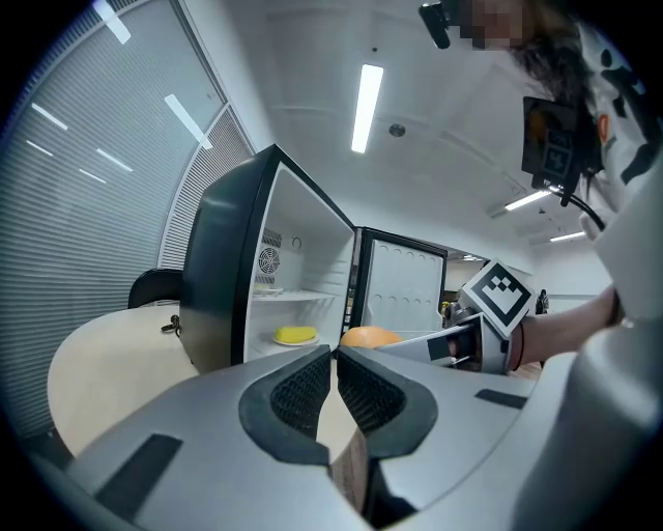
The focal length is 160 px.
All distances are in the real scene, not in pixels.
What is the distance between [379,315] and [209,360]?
49.6cm

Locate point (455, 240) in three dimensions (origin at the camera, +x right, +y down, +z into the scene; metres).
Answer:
(2.633, -0.562, 2.837)

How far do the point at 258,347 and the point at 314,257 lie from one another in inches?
14.30

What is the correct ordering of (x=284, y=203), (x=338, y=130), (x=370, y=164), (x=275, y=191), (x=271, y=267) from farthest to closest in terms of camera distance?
(x=370, y=164) → (x=338, y=130) → (x=271, y=267) → (x=284, y=203) → (x=275, y=191)

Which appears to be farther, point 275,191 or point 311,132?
point 311,132

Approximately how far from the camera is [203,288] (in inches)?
9.73

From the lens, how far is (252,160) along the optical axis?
231 millimetres

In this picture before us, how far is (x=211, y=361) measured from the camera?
8.32 inches

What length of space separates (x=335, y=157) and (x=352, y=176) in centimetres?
55.4

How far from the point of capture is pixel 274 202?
0.35m

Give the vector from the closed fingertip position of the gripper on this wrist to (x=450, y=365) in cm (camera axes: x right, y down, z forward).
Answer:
(10.5, 4.2, 0.4)

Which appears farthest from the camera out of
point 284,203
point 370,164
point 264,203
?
point 370,164

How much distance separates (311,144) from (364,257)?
302.2cm

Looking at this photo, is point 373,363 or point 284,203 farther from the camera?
point 284,203

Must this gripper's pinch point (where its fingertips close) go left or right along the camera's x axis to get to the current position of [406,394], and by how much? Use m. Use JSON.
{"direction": "right", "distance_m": 0.021}

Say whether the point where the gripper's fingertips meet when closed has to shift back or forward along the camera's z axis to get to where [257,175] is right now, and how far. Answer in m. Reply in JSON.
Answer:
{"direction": "forward", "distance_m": 0.099}

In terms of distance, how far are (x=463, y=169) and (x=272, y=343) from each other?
388.6 cm

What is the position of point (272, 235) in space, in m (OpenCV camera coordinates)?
(-0.192, -0.098, 0.481)

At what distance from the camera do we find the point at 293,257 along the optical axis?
57.4cm

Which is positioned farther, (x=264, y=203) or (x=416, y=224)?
(x=416, y=224)

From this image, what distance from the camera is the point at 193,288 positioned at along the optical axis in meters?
0.28

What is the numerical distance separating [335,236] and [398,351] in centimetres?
46.4

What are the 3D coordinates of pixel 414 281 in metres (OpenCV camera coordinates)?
(0.315, 0.059, 0.558)

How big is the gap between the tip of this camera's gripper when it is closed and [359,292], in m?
0.41

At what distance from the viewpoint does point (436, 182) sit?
2.77 m

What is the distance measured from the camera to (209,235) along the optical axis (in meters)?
0.26

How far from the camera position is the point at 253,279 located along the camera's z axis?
21.3 centimetres
